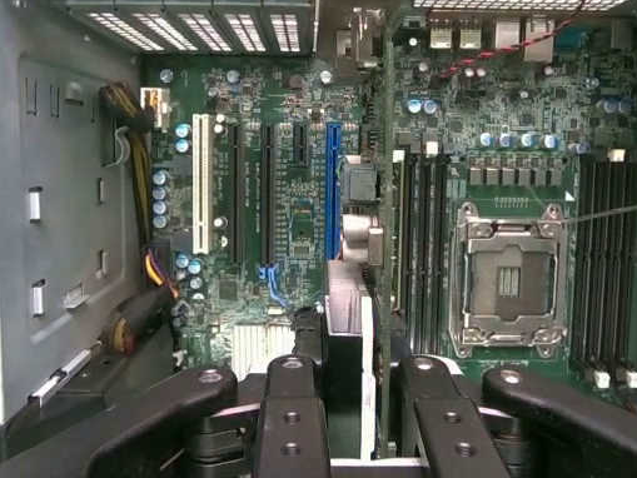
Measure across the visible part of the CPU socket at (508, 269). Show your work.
Real size ≈ 8.3 cm
Opposite edges: (507, 345), (509, 219)
Apparent size = √((509 − 507)² + (345 − 219)²) = 126 px
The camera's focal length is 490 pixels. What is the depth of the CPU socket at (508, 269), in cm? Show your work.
Depth = focal length × real size ÷ apparent size = 490 × 8.3 ÷ 126 = 32.3 cm
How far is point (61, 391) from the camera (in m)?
0.205
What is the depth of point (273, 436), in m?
0.080
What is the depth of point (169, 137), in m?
0.309
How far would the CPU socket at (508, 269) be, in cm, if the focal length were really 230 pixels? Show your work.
Depth = focal length × real size ÷ apparent size = 230 × 8.3 ÷ 126 = 15.2 cm
